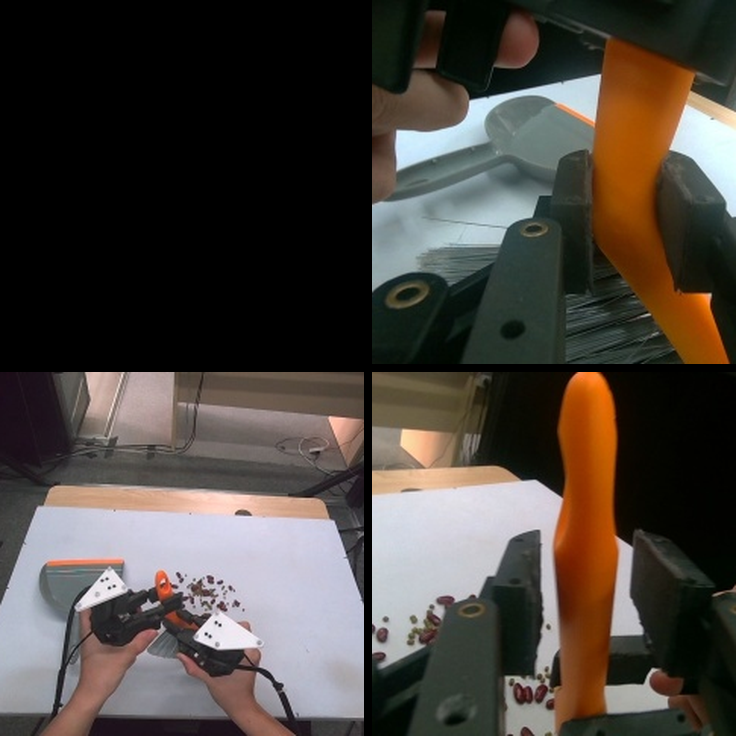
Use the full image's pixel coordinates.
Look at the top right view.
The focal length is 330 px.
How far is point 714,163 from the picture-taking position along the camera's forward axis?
36.2 cm

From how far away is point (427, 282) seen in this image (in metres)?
0.064

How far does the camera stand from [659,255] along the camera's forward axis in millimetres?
93

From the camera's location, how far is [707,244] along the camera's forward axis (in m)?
0.075

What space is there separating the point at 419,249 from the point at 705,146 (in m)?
0.328

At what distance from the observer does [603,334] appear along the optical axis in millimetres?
204

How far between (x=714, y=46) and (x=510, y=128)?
1.083ft

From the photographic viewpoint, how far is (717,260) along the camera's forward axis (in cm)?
7.2

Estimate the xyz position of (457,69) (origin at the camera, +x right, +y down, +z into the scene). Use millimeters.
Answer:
(-35, -42, 127)

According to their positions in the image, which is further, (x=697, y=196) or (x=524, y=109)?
(x=524, y=109)

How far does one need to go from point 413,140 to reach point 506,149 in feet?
0.381

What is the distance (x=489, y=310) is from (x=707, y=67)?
56 mm

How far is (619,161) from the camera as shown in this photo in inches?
3.35

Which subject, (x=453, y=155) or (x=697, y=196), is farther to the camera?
(x=453, y=155)

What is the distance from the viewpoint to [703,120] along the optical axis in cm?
44.7

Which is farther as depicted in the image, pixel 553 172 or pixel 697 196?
pixel 553 172

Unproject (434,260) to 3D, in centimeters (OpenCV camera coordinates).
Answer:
(-8.4, 5.6, 25.0)
